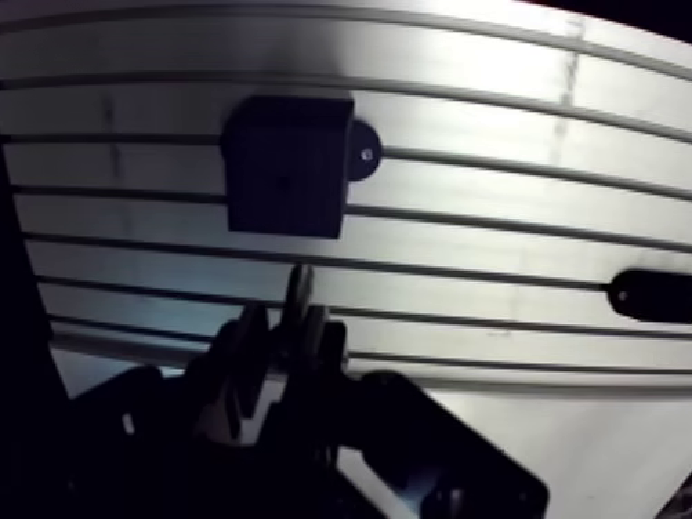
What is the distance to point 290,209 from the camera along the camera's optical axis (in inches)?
13.12

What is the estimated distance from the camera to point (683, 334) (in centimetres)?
45.3

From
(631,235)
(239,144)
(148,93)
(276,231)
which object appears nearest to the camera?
(239,144)

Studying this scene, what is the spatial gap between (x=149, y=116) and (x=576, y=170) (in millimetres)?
332

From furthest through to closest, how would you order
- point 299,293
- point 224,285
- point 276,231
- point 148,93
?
1. point 224,285
2. point 148,93
3. point 276,231
4. point 299,293

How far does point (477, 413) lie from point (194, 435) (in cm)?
45.3

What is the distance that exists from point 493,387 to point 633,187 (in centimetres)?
23.6

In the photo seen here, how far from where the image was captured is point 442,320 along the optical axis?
0.47 meters

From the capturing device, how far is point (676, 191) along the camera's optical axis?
0.38m

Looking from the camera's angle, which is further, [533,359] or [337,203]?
[533,359]

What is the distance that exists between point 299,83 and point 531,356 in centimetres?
32.3

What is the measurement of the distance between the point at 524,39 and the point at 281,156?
0.19 metres

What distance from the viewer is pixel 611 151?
362 millimetres

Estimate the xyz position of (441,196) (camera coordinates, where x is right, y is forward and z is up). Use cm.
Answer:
(7.2, 39.7, 4.8)

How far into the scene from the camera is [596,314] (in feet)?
1.46

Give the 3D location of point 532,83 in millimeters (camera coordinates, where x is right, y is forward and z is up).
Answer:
(129, 342, 125)

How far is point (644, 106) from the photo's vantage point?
33.9 centimetres

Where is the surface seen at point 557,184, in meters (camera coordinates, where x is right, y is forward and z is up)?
(0.162, 0.382, 0.059)

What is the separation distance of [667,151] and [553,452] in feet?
1.17

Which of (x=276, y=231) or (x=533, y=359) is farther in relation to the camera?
(x=533, y=359)

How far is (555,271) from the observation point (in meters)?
0.42

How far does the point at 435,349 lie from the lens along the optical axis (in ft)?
1.57

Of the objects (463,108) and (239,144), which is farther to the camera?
(463,108)
